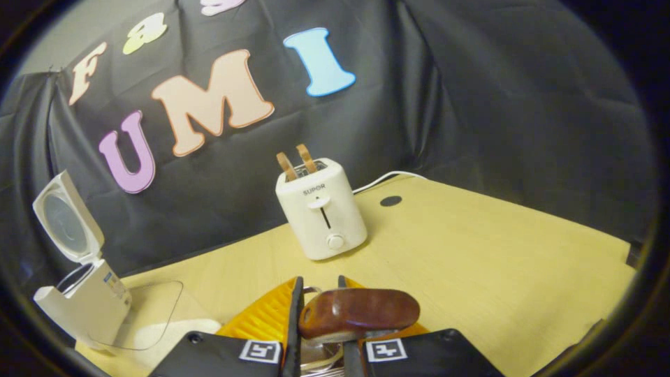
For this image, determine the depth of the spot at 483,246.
About 0.271 metres.
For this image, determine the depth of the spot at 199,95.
About 0.577 metres.
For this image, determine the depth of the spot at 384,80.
About 0.662 metres.
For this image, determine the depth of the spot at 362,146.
About 0.691 metres.
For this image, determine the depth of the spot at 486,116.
About 0.634 metres.
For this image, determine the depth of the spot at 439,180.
About 0.763 metres.
